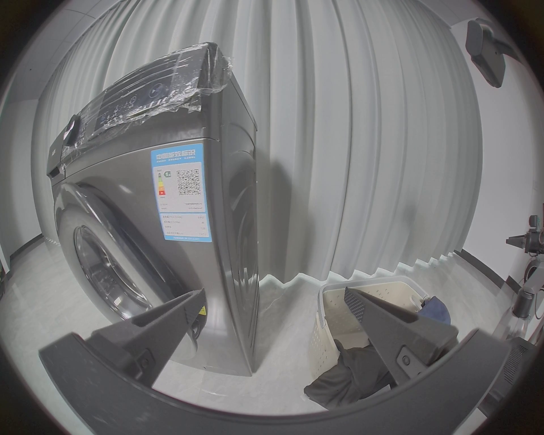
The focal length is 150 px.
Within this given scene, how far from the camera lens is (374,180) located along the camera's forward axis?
2.140 feet

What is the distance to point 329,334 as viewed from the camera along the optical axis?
267mm

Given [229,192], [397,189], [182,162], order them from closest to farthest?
[182,162] → [229,192] → [397,189]

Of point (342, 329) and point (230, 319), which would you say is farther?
point (342, 329)

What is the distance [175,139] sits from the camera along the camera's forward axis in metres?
0.124

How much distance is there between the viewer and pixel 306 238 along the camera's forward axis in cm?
82.8

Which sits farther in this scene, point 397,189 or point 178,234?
point 397,189

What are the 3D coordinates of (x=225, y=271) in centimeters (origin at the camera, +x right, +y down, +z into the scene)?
(-6.3, 7.4, 18.8)

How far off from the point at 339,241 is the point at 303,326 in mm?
517

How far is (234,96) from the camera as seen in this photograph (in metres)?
0.180

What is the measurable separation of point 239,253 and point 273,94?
0.722 metres

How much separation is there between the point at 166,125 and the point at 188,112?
0.093ft

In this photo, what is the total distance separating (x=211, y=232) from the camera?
0.528 ft

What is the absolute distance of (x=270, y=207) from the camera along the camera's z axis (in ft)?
2.471

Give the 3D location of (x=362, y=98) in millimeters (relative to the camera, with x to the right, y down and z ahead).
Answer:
(459, -601, 542)

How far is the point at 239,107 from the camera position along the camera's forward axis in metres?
0.222

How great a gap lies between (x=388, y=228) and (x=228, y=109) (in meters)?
0.977

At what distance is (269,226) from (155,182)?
0.662 meters

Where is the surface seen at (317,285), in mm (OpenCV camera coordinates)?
(290, 429, 855)

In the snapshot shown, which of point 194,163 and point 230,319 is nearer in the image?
point 194,163

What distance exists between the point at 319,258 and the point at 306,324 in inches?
14.65

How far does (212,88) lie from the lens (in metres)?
0.112

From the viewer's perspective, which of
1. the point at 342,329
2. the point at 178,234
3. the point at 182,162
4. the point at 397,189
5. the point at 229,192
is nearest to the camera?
the point at 182,162
